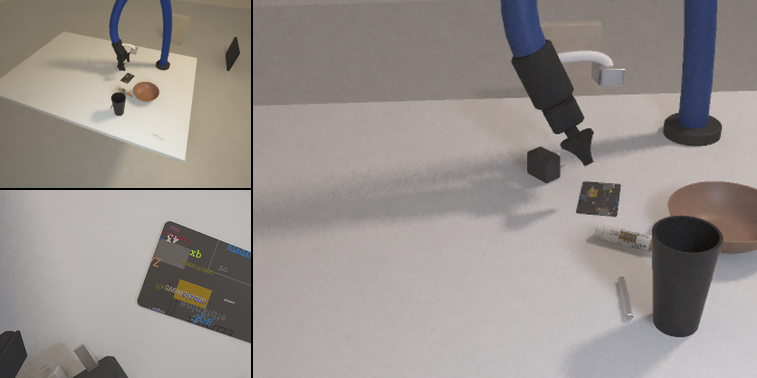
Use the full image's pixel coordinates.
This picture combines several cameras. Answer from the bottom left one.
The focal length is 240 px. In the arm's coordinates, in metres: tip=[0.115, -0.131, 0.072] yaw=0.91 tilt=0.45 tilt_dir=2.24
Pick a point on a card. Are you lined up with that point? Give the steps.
Card: pixel (212, 284)
Where the gripper would land: (139, 313)
Offset right in the image ≈ 0.045 m
Offset up in the image ≈ 0.019 m
Image right, in the arm's axes = (cos(yaw), sin(yaw)) = (cos(0.91), sin(0.91)) = (0.614, 0.790)
Image up, in the arm's axes = (-sin(yaw), cos(yaw)) = (-0.790, 0.614)
Move = offset right · image right + offset up · image up = 0.045 · (0.614, 0.790) + 0.019 · (-0.790, 0.614) = (0.013, 0.047) m
Goal = tip + move = (0.115, -0.131) + (0.013, 0.047) = (0.128, -0.084) m
Distance to move = √(0.013² + 0.047²) = 0.049 m
Lined up (within 0.02 m)? 0.049 ≥ 0.02, so no
